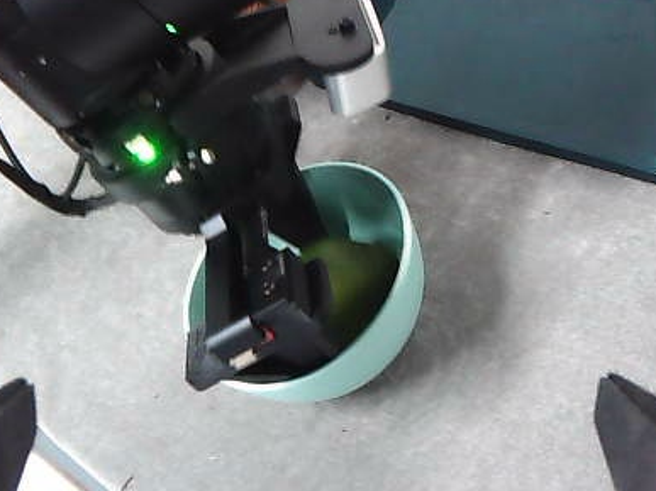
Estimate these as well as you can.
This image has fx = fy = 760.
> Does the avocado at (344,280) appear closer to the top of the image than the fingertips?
Yes.
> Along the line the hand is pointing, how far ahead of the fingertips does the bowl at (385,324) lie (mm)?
~162 millimeters.
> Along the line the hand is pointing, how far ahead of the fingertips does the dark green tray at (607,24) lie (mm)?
~322 millimeters.
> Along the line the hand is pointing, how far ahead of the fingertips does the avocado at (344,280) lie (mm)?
~197 millimeters.
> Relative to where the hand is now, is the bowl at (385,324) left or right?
Right.
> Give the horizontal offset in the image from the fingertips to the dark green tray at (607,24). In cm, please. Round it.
16 centimeters right.
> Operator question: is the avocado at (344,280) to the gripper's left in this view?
No.
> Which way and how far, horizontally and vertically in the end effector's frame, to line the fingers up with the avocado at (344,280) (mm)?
12 millimeters right and 74 millimeters down.
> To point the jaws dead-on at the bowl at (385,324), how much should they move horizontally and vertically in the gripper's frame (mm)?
27 millimeters right and 76 millimeters down.
